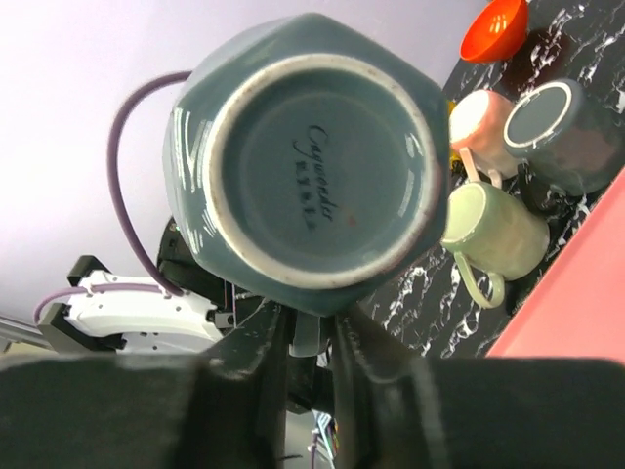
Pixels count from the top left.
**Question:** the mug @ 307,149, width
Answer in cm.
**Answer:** 6.6

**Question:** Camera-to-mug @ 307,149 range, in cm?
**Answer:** 8.0

